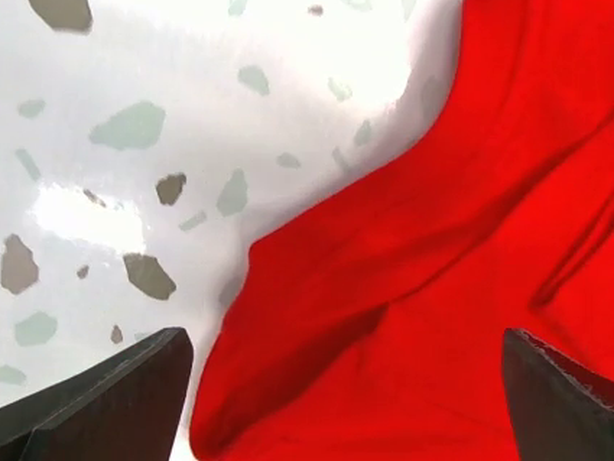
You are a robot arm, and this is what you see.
Q1. Where along the depth axis is the spot at pixel (467, 335), counting from the camera in centimeters? Roughly is fine. Don't use digits.
A1. twenty-three centimetres

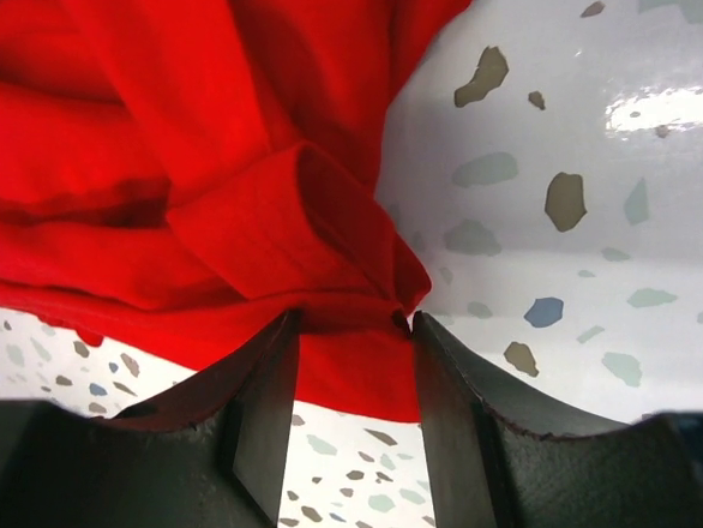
Q2. Where along the depth axis is the spot at pixel (494, 148), counting from the camera in centimeters? Roughly is fine. Don't use digits.
A2. fifteen centimetres

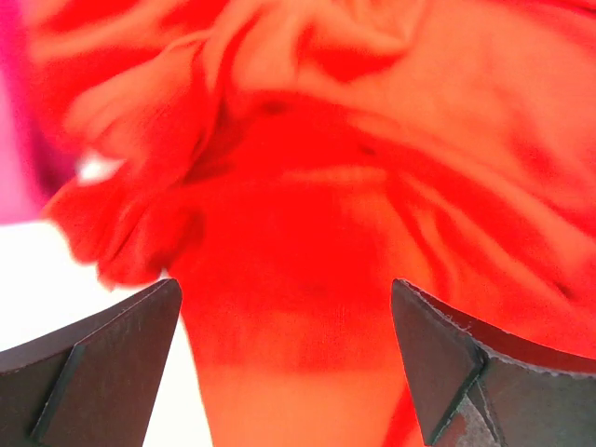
Q3. Where along the depth axis is the spot at pixel (472, 25), counting from the camera in centimeters? Roughly is fine. Don't use digits.
A3. seventeen centimetres

